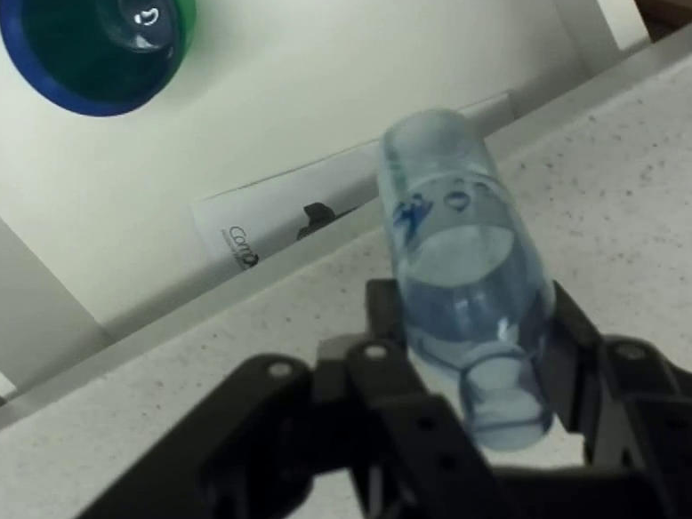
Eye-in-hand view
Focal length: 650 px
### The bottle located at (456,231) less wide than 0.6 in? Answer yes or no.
No

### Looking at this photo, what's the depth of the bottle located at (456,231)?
6.2 in

